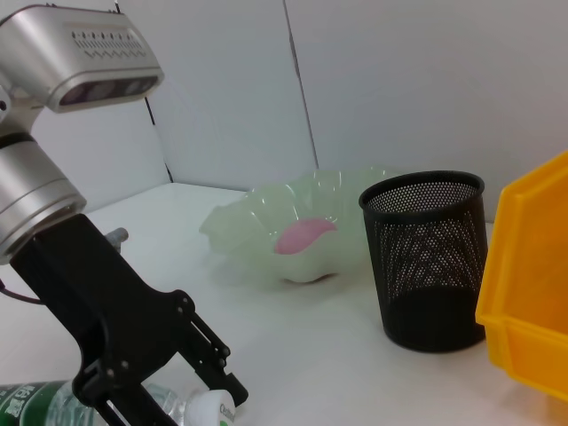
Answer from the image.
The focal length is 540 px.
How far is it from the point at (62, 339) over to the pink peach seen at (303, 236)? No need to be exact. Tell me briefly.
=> I get 24 cm.
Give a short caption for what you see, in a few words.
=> Robot gripper near tabletop containers
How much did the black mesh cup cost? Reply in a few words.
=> Can't tell from a photo
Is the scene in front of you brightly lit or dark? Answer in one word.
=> Bright
